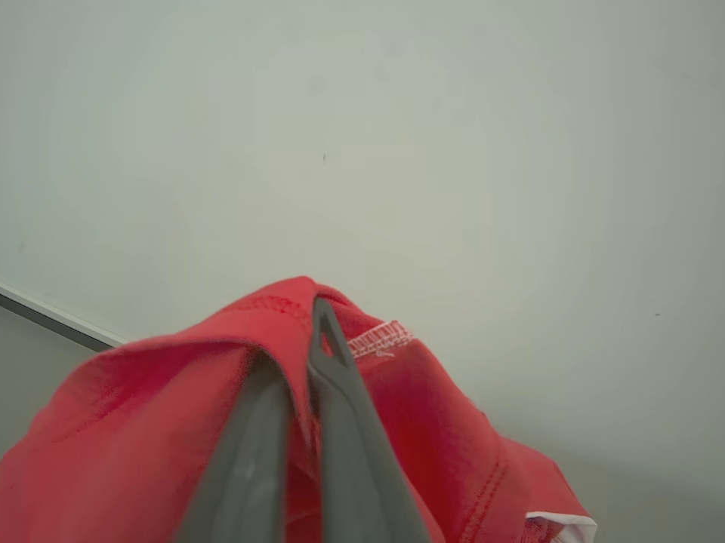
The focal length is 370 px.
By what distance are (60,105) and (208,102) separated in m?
0.31

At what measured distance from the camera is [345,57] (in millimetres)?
542

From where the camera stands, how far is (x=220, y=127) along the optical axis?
600mm

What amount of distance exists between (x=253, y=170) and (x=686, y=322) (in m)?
0.72

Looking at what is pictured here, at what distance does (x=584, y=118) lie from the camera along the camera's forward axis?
0.53m

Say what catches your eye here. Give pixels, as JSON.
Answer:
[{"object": "red cloth", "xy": [135, 437]}]

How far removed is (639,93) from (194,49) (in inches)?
24.66

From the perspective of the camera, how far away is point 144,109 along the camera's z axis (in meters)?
0.61

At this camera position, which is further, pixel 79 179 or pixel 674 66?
pixel 79 179

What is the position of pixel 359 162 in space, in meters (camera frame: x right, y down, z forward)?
(-0.006, -0.169, 0.587)

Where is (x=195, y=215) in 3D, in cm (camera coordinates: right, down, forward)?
(-30.5, -10.5, 65.4)

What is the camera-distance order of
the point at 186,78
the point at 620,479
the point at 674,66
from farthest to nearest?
the point at 620,479 > the point at 186,78 > the point at 674,66

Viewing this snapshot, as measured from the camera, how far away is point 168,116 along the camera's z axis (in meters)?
0.60

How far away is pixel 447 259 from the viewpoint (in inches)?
24.21

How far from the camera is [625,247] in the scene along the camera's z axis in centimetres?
57.1

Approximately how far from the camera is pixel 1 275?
2.498 ft

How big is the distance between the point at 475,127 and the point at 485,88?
0.162 feet

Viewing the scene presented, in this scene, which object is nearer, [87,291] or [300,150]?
[300,150]
